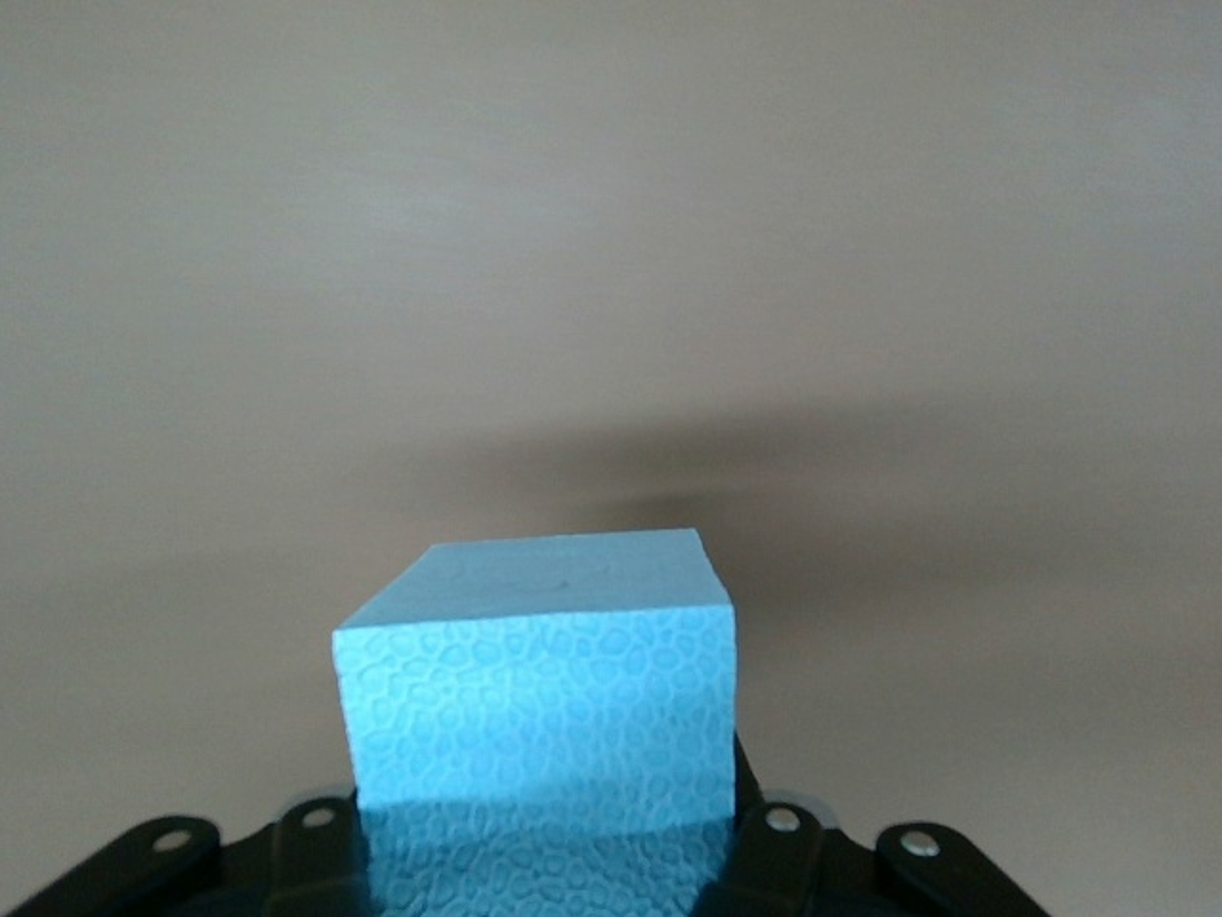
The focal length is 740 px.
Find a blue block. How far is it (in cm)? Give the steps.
Location: (537, 686)
Opposite edges: (350, 736), (732, 719)
Size in pixels = sqrt((732 - 350)**2 + (736 - 719)**2) = 382 px
Actual size ~ 5.9 cm
Distance = focal length * actual size / size in pixels = 740 * 5.9 / 382 = 11.4 cm
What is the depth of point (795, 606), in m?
0.340
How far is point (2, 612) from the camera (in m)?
0.322
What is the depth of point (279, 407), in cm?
30.6
